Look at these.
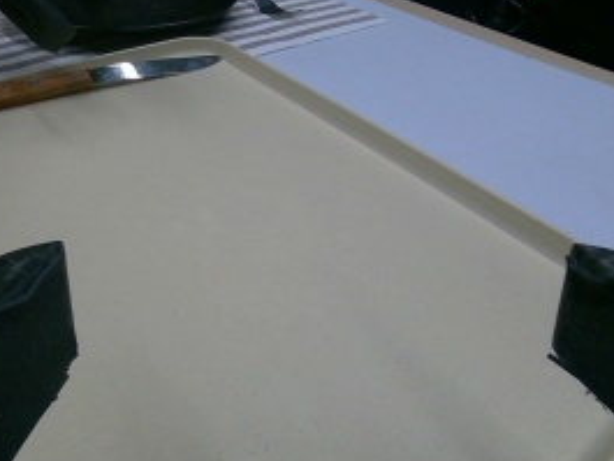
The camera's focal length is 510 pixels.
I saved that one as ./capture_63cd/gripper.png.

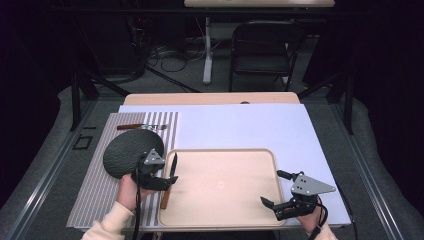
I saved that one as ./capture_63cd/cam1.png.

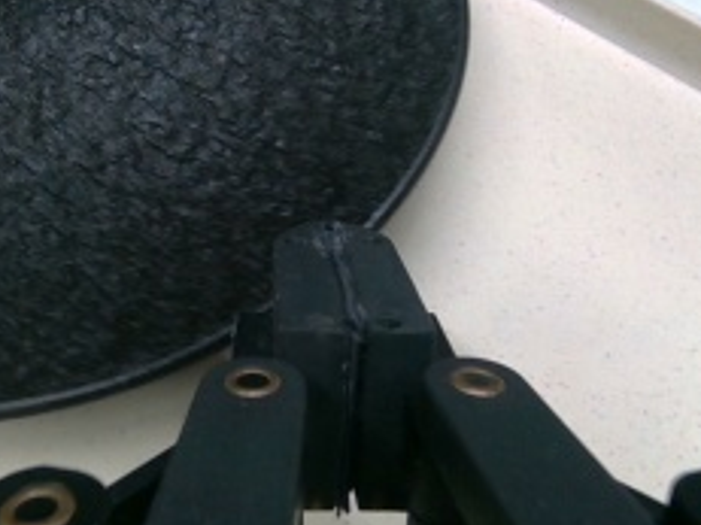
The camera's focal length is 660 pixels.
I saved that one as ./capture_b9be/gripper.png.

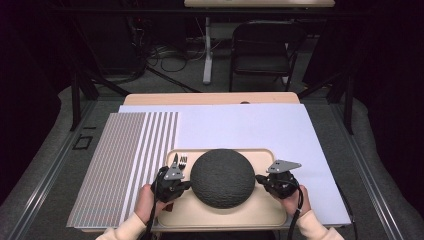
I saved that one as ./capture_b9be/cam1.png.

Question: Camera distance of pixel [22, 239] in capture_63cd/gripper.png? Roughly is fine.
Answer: 23 centimetres

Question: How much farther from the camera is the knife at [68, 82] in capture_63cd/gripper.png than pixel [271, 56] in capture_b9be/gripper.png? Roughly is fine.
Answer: 18 centimetres

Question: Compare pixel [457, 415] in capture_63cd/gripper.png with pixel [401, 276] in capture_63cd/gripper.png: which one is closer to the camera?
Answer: pixel [457, 415] in capture_63cd/gripper.png

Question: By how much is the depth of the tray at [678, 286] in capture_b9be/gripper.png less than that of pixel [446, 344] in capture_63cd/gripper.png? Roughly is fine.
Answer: 6 centimetres

